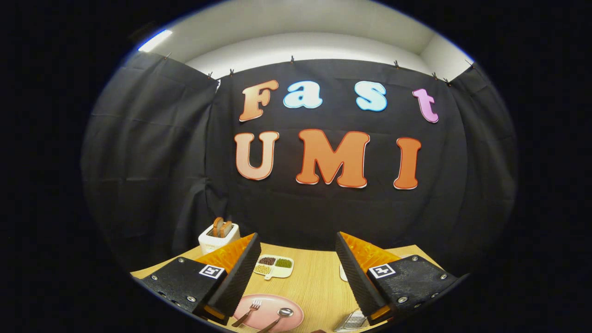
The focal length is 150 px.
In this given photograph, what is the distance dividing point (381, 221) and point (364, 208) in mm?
140

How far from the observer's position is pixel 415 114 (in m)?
0.59

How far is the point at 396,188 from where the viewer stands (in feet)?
2.18

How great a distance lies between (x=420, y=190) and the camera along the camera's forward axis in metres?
0.63

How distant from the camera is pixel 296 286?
385mm

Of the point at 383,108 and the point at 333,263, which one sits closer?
the point at 333,263

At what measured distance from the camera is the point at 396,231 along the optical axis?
0.67 meters

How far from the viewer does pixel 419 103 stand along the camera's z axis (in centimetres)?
57.5

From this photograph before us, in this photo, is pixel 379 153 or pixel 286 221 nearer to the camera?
pixel 379 153

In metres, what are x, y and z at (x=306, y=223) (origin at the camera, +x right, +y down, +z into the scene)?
(0.035, 0.322, 0.801)

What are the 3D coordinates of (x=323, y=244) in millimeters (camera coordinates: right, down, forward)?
(138, 477, 782)

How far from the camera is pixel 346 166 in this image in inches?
28.56

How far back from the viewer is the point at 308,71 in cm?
73.0

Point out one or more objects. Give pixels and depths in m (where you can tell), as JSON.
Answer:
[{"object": "pink plate", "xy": [270, 319]}, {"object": "white toaster", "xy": [218, 237], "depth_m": 0.451}, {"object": "fork", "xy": [253, 307]}, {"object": "wooden desk", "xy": [319, 282], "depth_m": 0.412}, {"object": "wire holder", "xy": [352, 320]}]

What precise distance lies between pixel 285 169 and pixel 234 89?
0.79 m

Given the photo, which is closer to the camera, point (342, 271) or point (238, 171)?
point (342, 271)

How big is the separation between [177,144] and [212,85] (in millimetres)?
608

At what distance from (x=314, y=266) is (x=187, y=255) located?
0.57 meters
